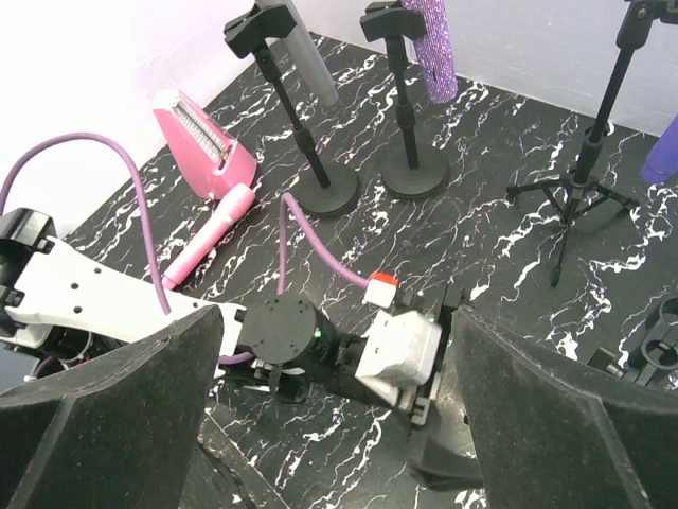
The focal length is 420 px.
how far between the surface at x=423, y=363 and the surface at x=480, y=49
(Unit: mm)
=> Approx. 627 millimetres
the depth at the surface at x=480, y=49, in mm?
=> Approx. 690 millimetres
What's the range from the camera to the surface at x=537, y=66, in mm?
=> Approx. 643 millimetres
